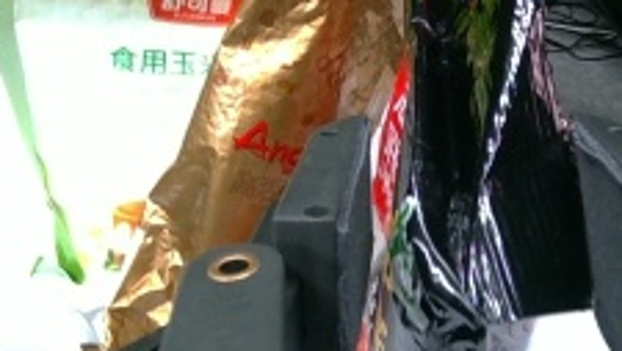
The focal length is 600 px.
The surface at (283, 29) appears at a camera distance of 0.206m.
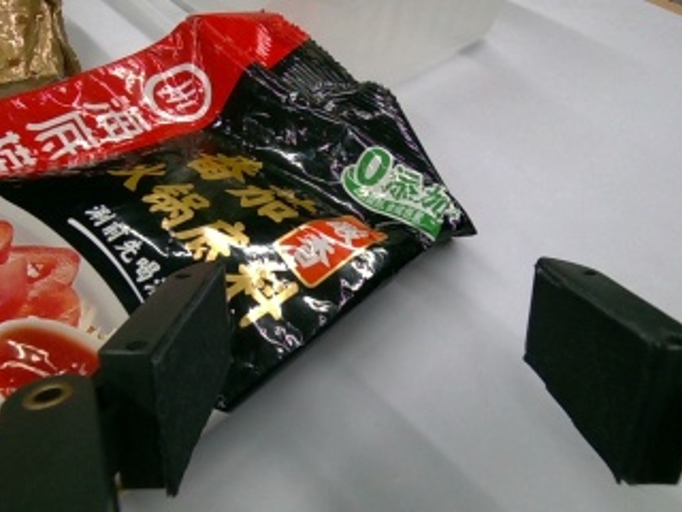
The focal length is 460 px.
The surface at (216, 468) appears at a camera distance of 0.121m.
